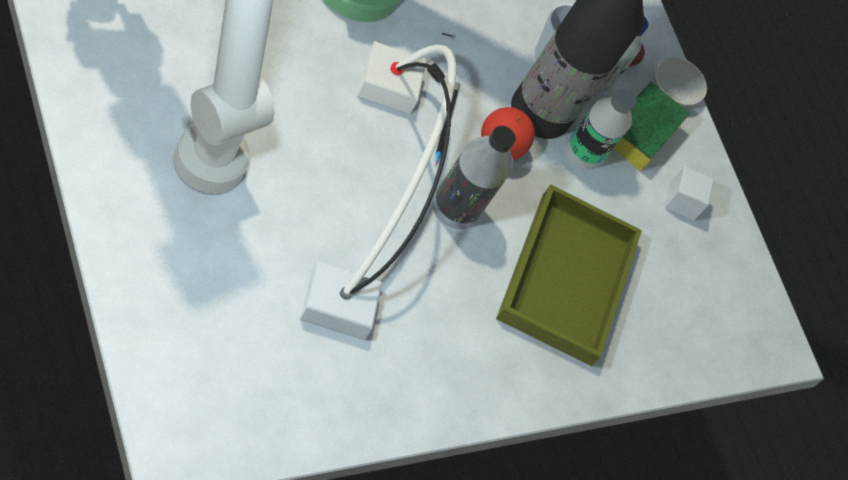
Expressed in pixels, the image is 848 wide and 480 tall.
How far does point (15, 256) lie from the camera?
2.652 meters

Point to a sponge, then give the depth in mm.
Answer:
[650,125], 2308 mm

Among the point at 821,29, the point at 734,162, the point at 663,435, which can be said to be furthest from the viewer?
the point at 821,29

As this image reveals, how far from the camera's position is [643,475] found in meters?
2.832

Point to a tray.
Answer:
(570,275)

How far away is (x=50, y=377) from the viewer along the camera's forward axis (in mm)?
2574

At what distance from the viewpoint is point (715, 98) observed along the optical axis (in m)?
3.299

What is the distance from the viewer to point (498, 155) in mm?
2052

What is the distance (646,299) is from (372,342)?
390 millimetres

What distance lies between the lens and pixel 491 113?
2.218 m

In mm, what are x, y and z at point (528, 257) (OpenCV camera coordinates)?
(134, 22, 2179)

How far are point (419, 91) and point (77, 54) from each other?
436mm

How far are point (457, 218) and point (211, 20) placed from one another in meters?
0.411

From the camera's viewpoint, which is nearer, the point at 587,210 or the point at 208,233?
the point at 208,233

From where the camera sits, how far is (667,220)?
2286mm

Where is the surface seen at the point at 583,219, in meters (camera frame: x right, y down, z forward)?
(0.209, -0.027, 2.237)

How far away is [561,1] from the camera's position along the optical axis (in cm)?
241.7

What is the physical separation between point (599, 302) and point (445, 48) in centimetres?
38.0

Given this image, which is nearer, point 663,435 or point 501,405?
point 501,405
